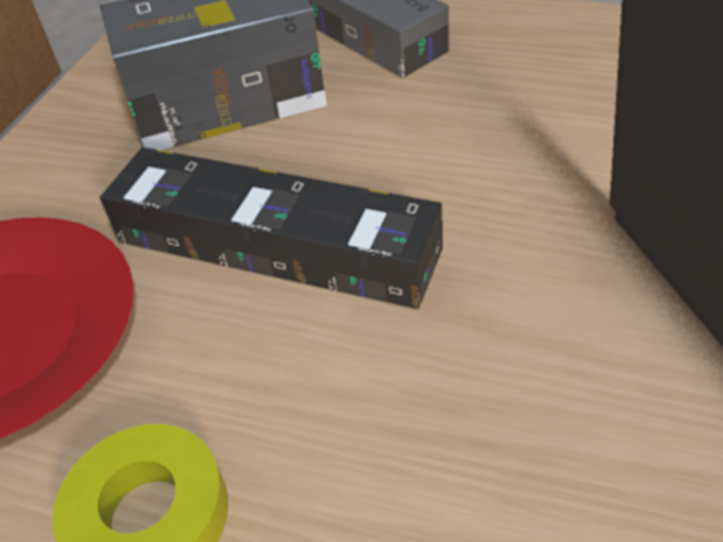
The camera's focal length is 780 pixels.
pixel (265,69) distance from the box at (360,3): 0.10 m.
more distant: the box at (360,3) or pixel (689,241): The box at (360,3).
lens-to-pixel (352,226) distance: 0.40 m.
closer to viewer pixel (680,200) vs pixel (133,83): Pixel (680,200).
depth reading for pixel (265,69): 0.50 m.
depth at pixel (294,0): 0.49 m.
viewer distance to pixel (272,2): 0.49 m.
